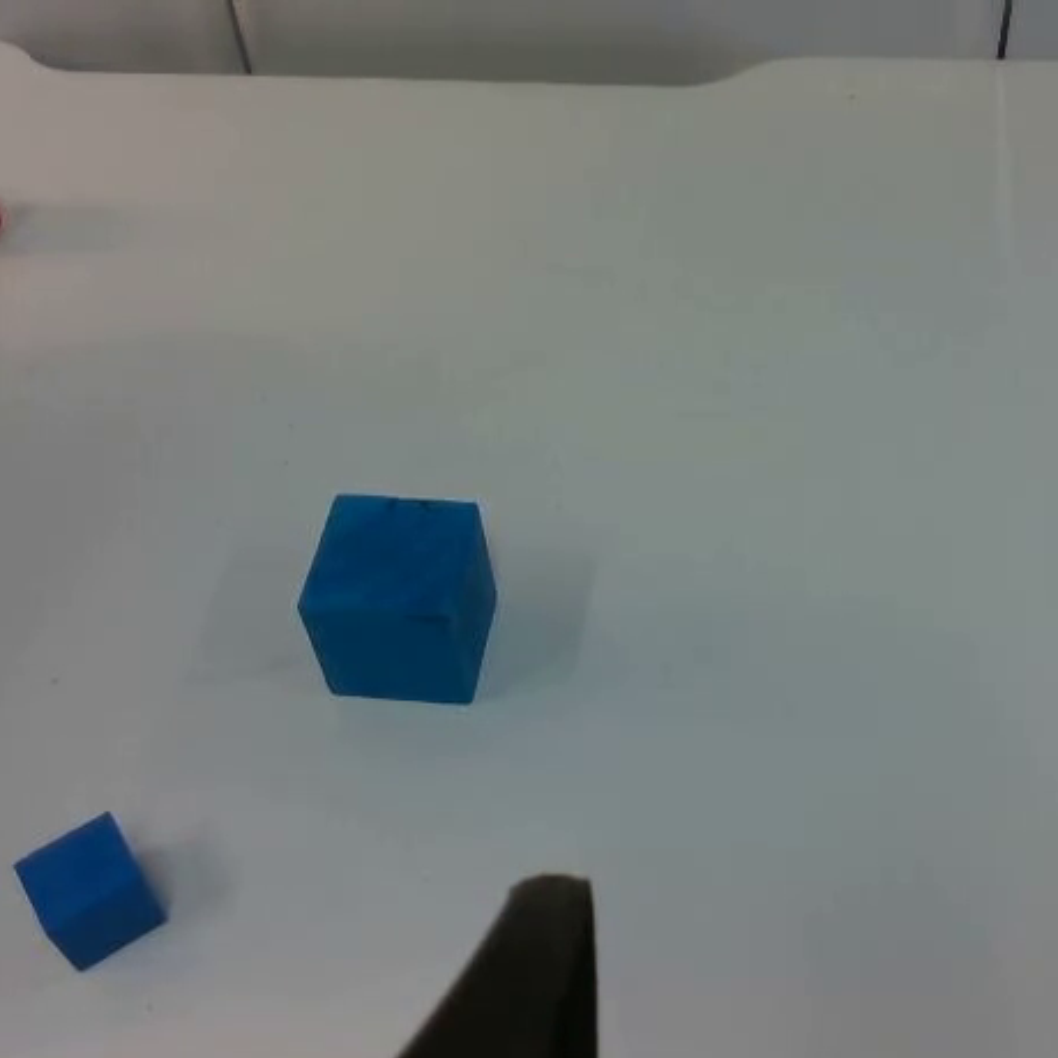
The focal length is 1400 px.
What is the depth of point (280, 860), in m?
0.44
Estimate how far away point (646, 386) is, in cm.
57.0
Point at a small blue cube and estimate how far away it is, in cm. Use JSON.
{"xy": [86, 886], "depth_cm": 40.3}
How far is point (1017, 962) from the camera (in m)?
0.41
